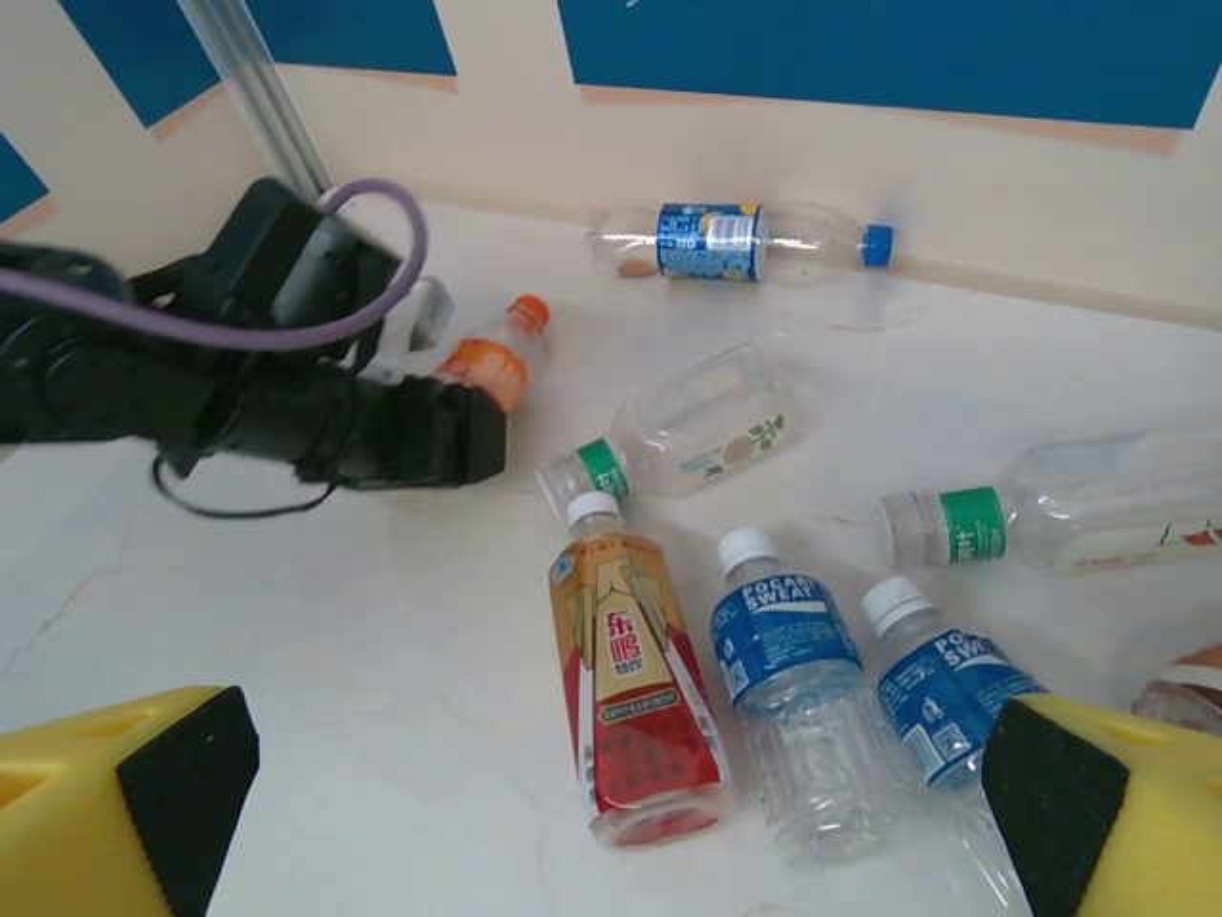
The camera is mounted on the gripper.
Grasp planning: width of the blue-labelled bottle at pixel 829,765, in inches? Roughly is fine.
about 2 in
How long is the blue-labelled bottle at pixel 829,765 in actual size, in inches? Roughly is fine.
about 6 in
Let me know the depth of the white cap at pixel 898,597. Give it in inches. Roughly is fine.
about 14 in
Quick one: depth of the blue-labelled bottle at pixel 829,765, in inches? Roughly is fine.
about 12 in
